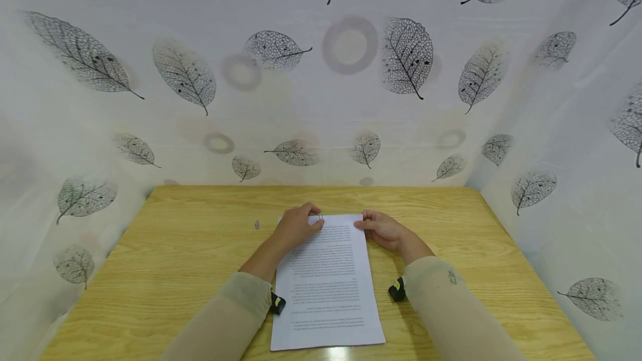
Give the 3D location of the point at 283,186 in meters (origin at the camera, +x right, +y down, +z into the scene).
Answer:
(-0.116, 0.020, 0.723)

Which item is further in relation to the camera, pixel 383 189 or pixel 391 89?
pixel 383 189

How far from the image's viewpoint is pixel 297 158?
0.639m

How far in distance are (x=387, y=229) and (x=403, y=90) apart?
33.8 cm

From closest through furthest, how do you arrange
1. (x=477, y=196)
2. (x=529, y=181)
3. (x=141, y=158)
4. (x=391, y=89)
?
(x=391, y=89), (x=529, y=181), (x=141, y=158), (x=477, y=196)

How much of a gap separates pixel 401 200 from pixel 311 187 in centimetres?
26.9

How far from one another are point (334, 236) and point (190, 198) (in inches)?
16.79

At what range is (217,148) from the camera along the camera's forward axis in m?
0.594

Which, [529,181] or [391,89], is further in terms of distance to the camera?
[529,181]

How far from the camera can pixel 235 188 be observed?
71.6 cm

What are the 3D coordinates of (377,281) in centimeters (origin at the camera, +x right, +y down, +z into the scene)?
(12.3, 24.7, 52.2)

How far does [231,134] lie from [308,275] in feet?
1.321

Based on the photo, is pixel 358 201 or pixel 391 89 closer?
pixel 391 89

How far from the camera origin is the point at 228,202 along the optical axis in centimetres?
67.2

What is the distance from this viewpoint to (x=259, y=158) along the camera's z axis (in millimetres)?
629

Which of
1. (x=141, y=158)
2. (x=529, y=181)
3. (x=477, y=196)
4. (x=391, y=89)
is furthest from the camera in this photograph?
(x=477, y=196)

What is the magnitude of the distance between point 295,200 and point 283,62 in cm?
39.3

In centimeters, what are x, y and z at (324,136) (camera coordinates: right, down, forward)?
(0.7, -11.9, 57.8)

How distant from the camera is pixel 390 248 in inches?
22.03

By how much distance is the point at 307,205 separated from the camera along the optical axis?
563 mm

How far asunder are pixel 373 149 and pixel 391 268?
12.80 inches

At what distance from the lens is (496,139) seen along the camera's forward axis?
2.135 feet

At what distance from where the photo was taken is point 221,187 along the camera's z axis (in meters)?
0.717
